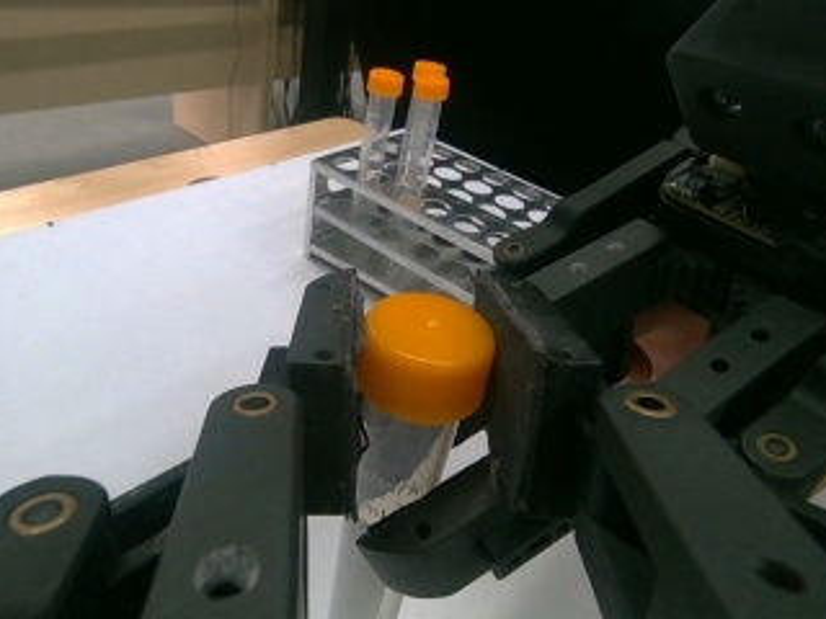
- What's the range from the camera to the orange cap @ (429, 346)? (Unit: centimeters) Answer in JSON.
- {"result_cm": 9.2}
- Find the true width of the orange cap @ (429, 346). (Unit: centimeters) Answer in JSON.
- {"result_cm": 2.1}
